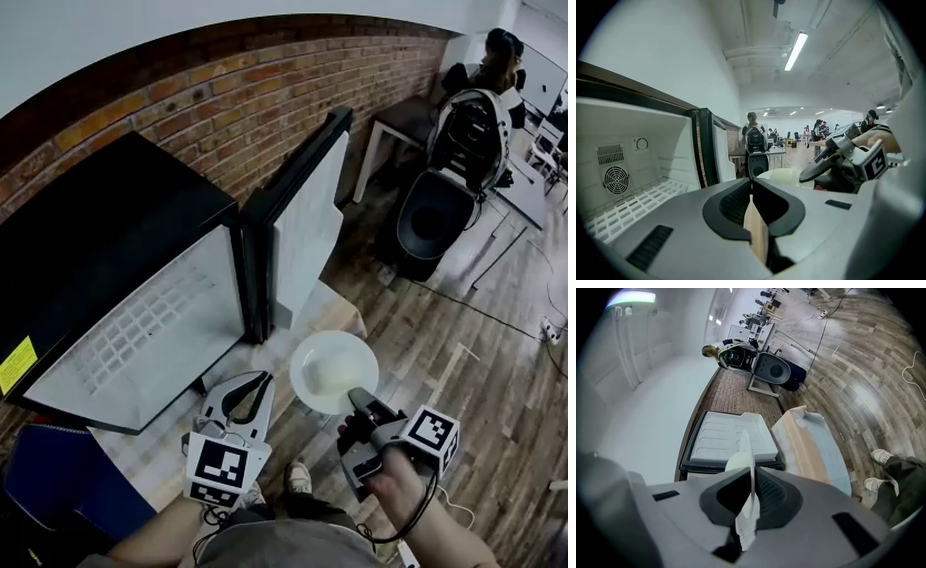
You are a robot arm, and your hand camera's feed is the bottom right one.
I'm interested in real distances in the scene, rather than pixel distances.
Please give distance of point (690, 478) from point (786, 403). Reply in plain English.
Point (690, 478) and point (786, 403) sit about 170.3 cm from each other.
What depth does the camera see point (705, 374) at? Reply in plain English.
The picture puts point (705, 374) at a depth of 120.2 cm.
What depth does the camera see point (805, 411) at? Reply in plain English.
Point (805, 411) has a depth from the camera of 43.4 cm.
